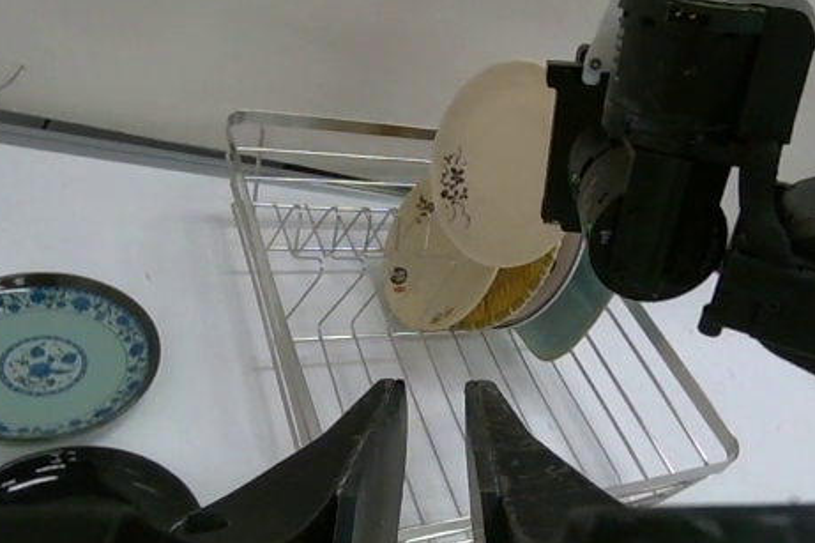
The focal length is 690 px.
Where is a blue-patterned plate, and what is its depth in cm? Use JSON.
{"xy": [32, 358], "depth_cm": 47.2}
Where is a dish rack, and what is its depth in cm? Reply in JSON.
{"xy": [617, 407], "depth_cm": 65.3}
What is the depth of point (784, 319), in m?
0.258
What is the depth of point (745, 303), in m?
0.261
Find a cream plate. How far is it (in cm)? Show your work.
Location: (492, 142)
Endpoints: (489, 67), (499, 265)
Size in pixels = √((499 − 489)² + (265 − 67)²) = 198 px
Actual size ≈ 14.8 cm
Distance from the camera = focal length × actual size / size in pixels = 690 × 14.8 / 198 = 51.6 cm
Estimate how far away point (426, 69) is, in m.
0.700
